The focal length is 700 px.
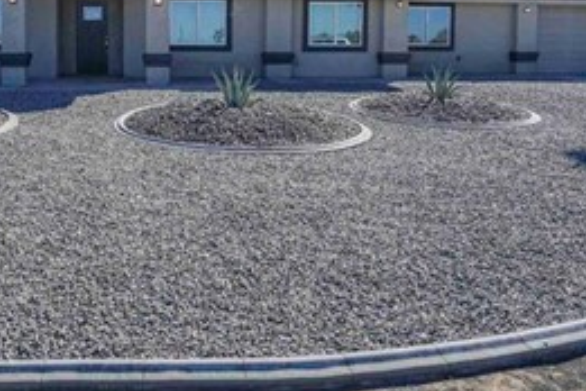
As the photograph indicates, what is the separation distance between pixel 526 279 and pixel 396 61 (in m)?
17.4

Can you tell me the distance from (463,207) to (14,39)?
1463 centimetres

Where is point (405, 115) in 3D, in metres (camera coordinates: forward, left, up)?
(15.19, -2.31, 1.73)

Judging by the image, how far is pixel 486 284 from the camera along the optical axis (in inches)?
254

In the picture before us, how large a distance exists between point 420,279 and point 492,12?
22.4m

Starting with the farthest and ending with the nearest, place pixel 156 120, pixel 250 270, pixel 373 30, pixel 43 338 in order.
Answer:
pixel 373 30 → pixel 156 120 → pixel 250 270 → pixel 43 338

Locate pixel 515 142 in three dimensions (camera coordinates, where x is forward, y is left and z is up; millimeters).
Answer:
(12973, -3830, 997)

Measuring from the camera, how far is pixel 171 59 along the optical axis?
20599mm

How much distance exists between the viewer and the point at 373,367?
4867 mm

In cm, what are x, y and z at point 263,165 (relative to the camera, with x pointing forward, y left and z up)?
(1054, 46, 47)

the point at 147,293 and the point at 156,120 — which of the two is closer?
the point at 147,293

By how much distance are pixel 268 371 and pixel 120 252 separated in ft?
8.42

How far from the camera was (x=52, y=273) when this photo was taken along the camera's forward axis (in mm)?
6124

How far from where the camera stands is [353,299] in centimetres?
594

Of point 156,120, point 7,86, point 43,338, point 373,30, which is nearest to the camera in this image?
point 43,338

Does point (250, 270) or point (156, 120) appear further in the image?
point (156, 120)

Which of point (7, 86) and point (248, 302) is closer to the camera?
point (248, 302)

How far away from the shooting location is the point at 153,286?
19.6ft

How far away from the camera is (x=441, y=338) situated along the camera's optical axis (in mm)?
5393

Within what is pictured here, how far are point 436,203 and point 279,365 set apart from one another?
4.67 metres

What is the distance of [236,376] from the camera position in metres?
4.62

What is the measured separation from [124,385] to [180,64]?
1815 centimetres

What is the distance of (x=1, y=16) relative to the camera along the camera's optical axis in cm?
1896
